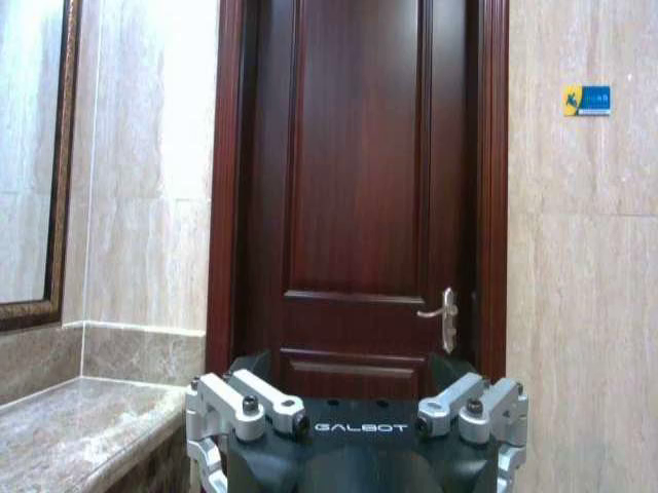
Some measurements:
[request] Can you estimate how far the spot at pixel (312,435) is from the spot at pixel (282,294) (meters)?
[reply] It's about 0.910 m.
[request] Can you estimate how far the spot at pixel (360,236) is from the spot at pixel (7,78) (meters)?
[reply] It's about 0.939 m.
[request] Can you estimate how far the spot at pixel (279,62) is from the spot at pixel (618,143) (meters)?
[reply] It's about 0.975 m.
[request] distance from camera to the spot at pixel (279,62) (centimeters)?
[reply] I'd say 104.8 cm.
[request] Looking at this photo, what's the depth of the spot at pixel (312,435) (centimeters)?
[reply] Around 12.3 cm.
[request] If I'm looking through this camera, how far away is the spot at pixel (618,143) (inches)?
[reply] I'd say 34.7 in.
